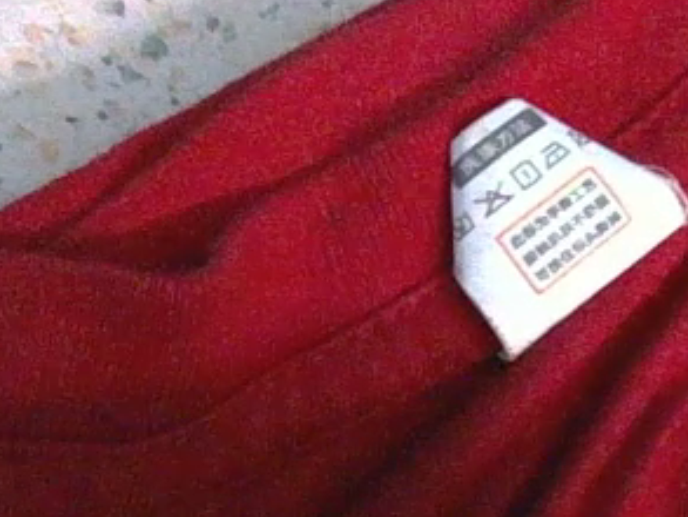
The distance of the collar at x=315, y=334 from the tag at x=557, y=229 is about 3 cm.
Looking through the camera, the spot at pixel x=19, y=403 is about 9 cm away.
The spot at pixel x=19, y=403 and the spot at pixel x=151, y=17 are 5 cm apart.
The spot at pixel x=459, y=407 has a depth from the camera of 10 cm.
From the camera's viewpoint, the farther of the spot at pixel x=494, y=414 and the spot at pixel x=210, y=45 is the spot at pixel x=210, y=45.
